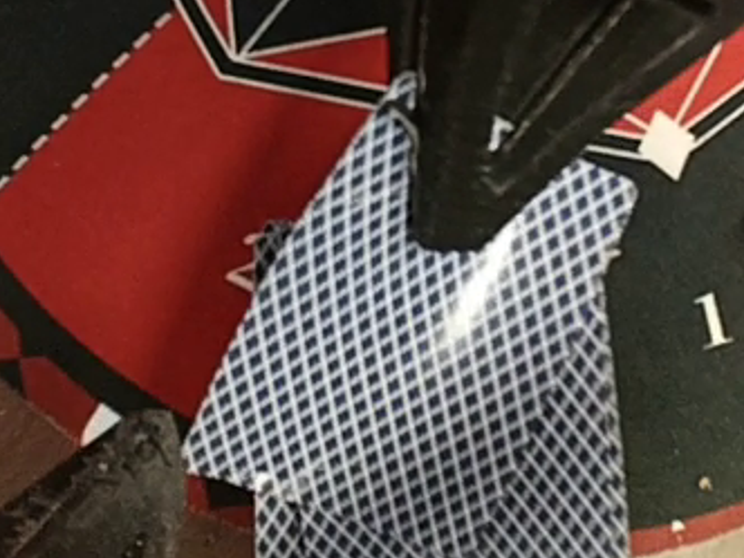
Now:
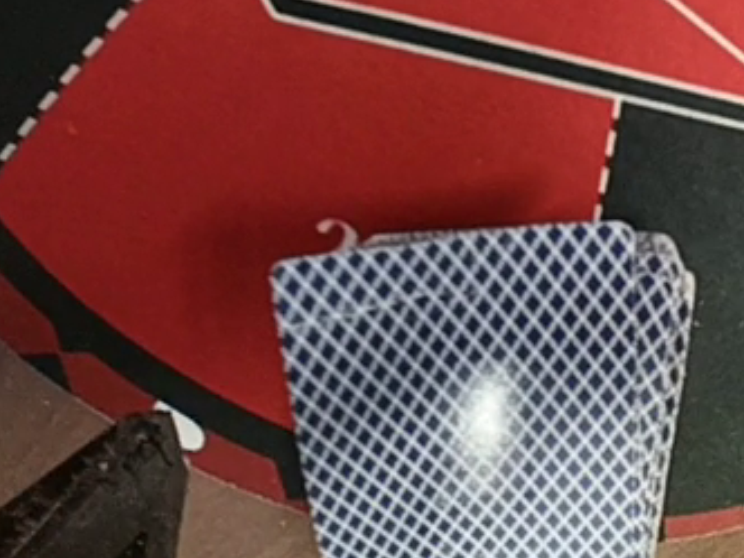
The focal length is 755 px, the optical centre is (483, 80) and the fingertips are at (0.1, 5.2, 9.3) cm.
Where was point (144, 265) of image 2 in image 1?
[102, 276]
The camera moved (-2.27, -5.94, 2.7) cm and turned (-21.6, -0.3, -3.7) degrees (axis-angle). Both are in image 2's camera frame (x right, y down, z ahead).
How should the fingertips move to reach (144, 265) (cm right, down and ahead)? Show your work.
Same point in image 1: (102, 276)
Lens distortion: large, but it mostly cancels out here
With the camera's turn undone = (102, 276) rotated by (21.6, 0.3, 3.7) degrees = (112, -38)
Disparity in y = -38 − 265 = -303 px
Pixels from centre = -38 − 80 = -118 px
Depth = (focal length × move down − pixels from centre × move ahead) ÷ disparity = (755 × (-5.94) − (-118) × 2.7) ÷ (-303) = (-4484.7 − (-318.6)) ÷ (-303) = -4166.1 ÷ (-303) = 13.7 cm
Right of the camera ≈ -6.8 cm
Down from the camera ≈ 3.7 cm
From the fingertips = (right, down, depth) − fingertips = (-6.8, 3.7, 13.7) − (0.1, 5.2, 9.3) = (-6.9, -1.5, 4.4) cm
Between the fingers? no
